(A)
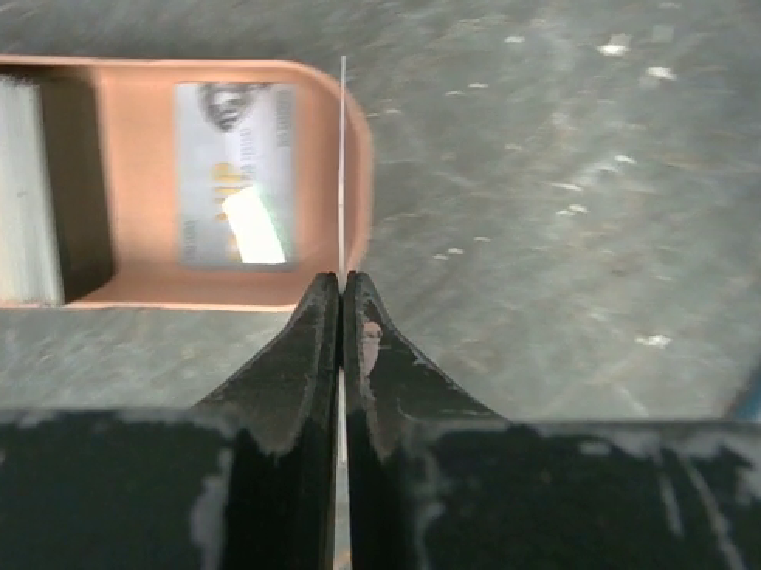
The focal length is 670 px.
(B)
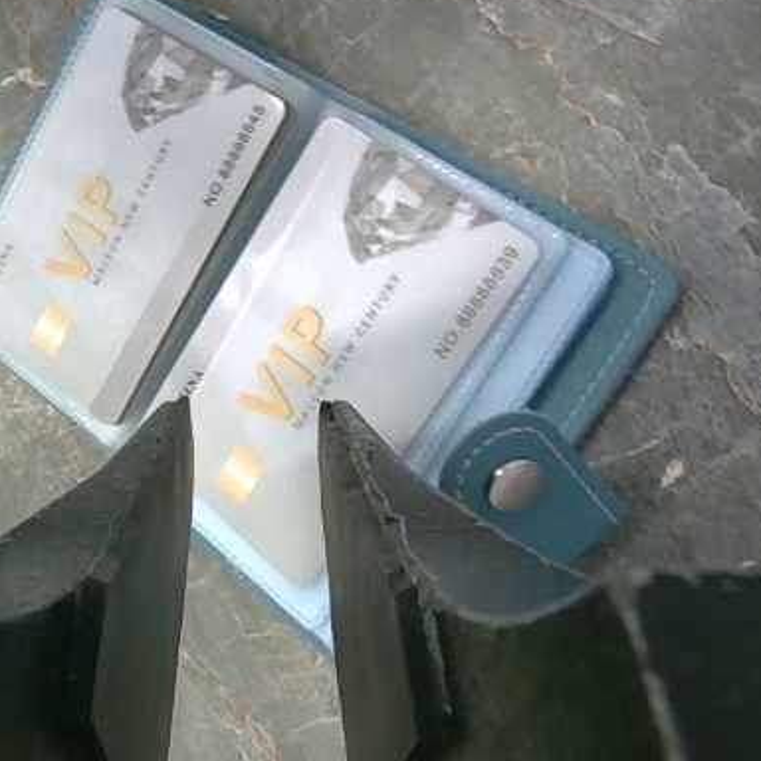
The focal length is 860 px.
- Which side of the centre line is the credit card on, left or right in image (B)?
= left
